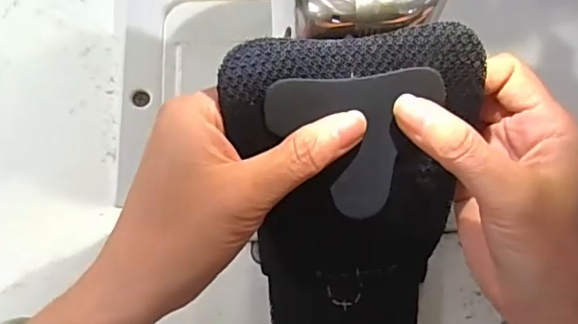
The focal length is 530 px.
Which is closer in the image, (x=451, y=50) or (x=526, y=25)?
(x=451, y=50)

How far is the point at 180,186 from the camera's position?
199 millimetres

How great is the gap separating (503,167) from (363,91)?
62 mm

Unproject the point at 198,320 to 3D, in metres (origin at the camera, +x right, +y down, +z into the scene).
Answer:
(-0.056, 0.100, 0.341)

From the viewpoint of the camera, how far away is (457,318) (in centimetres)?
33.4

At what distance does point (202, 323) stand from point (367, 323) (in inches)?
4.12

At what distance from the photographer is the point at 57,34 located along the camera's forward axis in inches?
16.76

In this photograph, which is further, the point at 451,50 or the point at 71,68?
the point at 71,68

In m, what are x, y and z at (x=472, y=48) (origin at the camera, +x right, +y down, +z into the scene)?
(0.072, -0.045, 0.202)

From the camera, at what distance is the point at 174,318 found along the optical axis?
34.1 centimetres

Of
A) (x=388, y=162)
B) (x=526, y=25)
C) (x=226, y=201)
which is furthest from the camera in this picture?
(x=526, y=25)

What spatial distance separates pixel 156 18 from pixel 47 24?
0.311ft

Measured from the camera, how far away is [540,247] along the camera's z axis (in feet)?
0.638

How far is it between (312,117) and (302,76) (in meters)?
0.017

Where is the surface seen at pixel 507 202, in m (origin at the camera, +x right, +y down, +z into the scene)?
(0.083, 0.015, 0.194)

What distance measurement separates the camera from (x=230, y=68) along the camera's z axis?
0.667 ft

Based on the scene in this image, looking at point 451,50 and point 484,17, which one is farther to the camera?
point 484,17

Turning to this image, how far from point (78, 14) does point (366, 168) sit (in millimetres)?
311

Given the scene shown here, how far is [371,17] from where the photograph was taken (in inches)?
8.02

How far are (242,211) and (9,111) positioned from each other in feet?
0.902

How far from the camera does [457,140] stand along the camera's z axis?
0.650 ft

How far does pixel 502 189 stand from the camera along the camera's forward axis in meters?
0.194

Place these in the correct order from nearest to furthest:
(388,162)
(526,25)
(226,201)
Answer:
(226,201) < (388,162) < (526,25)
